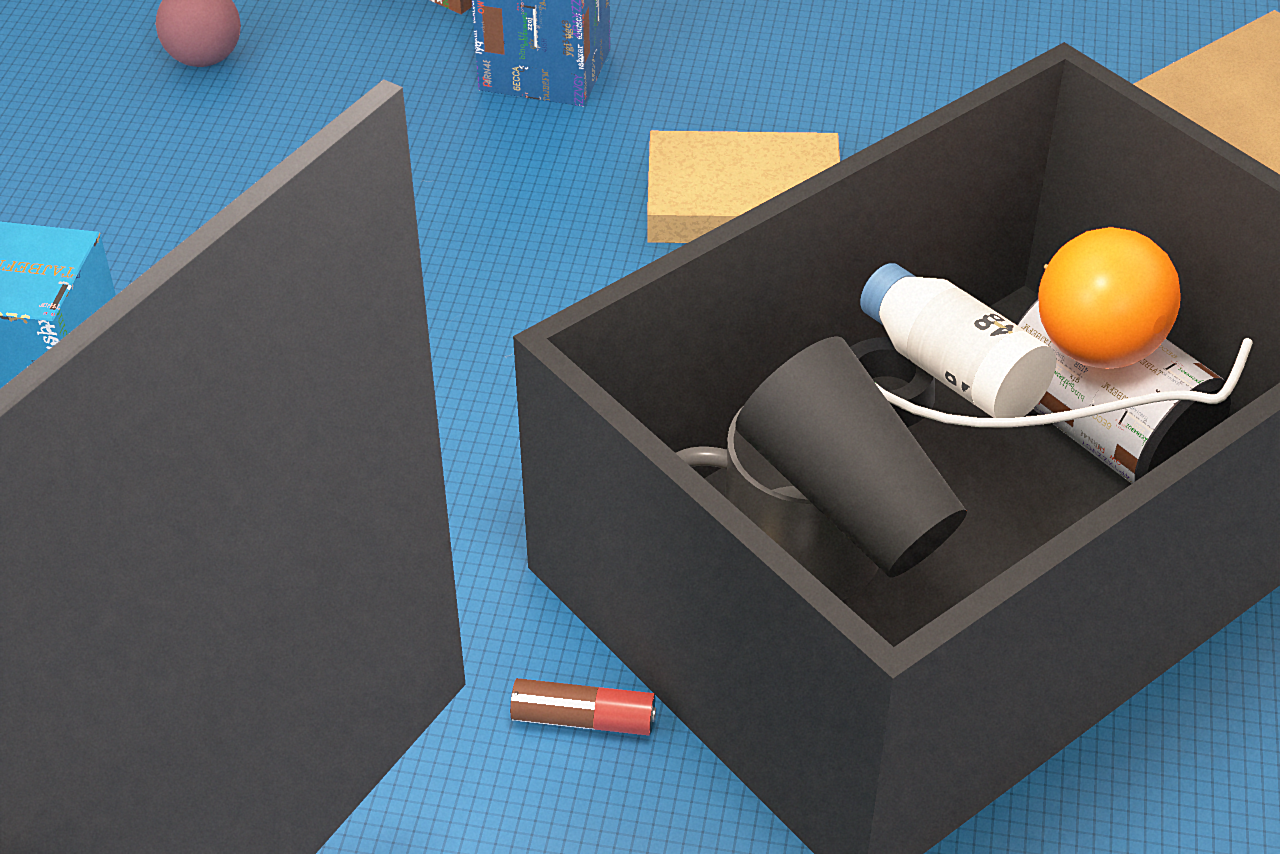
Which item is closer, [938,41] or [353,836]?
[353,836]

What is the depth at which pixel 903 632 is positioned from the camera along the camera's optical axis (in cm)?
105.1

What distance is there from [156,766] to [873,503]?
38.2cm

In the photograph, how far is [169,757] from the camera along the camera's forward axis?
2.322 feet

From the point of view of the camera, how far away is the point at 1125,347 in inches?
41.13

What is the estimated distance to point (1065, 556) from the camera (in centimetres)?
86.8

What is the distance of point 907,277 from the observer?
103.7cm

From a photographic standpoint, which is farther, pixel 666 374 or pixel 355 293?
pixel 666 374

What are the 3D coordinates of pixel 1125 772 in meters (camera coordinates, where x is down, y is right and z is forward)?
(0.169, 0.238, 0.994)

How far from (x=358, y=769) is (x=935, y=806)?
273 mm

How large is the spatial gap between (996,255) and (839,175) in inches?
7.23

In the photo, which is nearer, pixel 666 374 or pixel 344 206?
pixel 344 206

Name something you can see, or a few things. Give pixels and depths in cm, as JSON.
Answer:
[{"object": "box", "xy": [724, 176], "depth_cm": 127.9}]

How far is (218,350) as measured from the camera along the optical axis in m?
0.636

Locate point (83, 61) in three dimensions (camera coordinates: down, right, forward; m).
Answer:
(-0.253, -0.386, 1.407)

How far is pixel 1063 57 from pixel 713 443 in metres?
0.287

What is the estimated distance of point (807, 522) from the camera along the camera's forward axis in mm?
1016

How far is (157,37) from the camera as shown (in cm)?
142.7
